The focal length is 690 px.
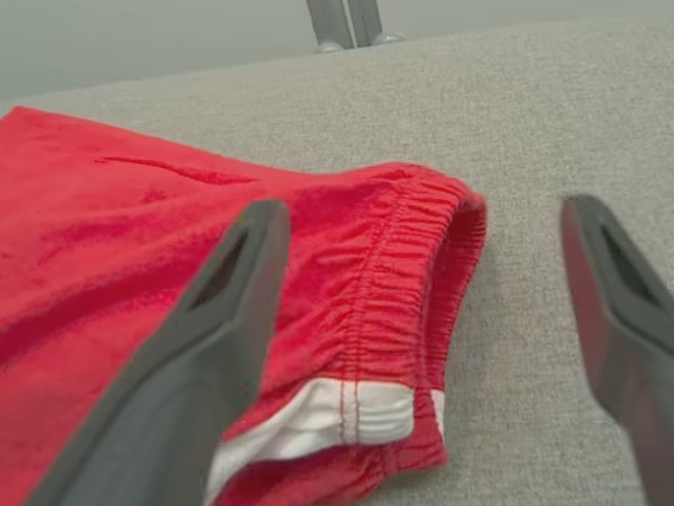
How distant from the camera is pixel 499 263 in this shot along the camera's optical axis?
0.254m

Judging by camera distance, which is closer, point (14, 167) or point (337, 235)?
point (337, 235)

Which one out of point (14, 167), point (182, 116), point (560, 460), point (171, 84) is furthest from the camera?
point (171, 84)

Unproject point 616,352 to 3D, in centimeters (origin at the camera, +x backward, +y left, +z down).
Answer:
(-8.3, -3.4, 1.2)

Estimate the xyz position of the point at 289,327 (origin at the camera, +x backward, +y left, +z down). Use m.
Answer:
(-0.185, 0.012, 0.019)

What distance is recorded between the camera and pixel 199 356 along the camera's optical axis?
8.2cm

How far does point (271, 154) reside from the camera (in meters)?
0.341

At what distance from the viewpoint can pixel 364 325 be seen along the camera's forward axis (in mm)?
176

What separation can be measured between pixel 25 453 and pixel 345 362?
0.098 meters

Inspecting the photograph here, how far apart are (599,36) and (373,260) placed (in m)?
0.274

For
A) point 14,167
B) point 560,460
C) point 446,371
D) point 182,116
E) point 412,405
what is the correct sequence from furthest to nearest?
point 182,116 → point 14,167 → point 446,371 → point 560,460 → point 412,405

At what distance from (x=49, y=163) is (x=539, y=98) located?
22.6cm

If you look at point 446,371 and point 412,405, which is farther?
point 446,371

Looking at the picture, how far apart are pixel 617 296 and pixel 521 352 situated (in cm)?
14.6

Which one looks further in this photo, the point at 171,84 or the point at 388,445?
the point at 171,84

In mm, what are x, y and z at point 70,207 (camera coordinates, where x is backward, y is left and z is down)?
(-238, 89, -16)

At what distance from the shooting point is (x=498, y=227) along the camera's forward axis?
269 millimetres

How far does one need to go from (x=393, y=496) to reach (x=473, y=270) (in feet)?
0.264

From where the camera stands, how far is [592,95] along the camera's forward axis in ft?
1.067

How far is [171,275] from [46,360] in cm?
4.0

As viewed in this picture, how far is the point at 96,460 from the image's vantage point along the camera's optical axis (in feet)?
0.228

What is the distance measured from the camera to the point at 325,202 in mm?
205

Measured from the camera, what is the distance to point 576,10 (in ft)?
2.229
